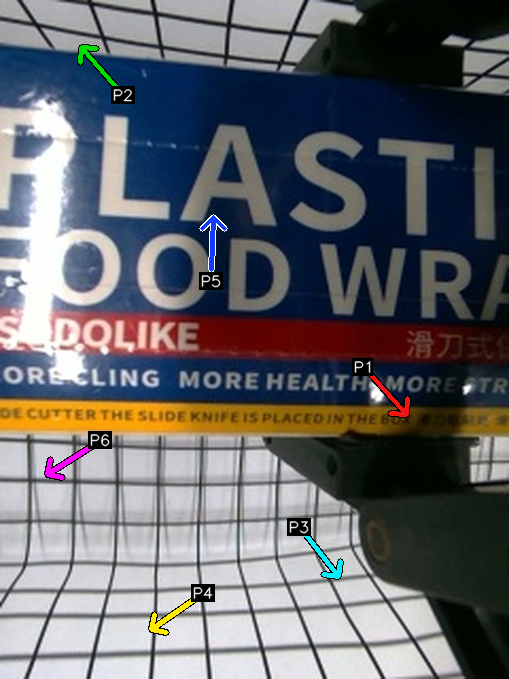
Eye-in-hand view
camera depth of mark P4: 0.155 metres
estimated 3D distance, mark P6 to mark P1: 0.123 metres
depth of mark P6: 0.145 metres
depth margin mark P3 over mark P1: 0.108 metres
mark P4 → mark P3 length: 0.067 metres
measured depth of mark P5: 0.054 metres
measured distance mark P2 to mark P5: 0.104 metres
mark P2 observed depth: 0.122 metres
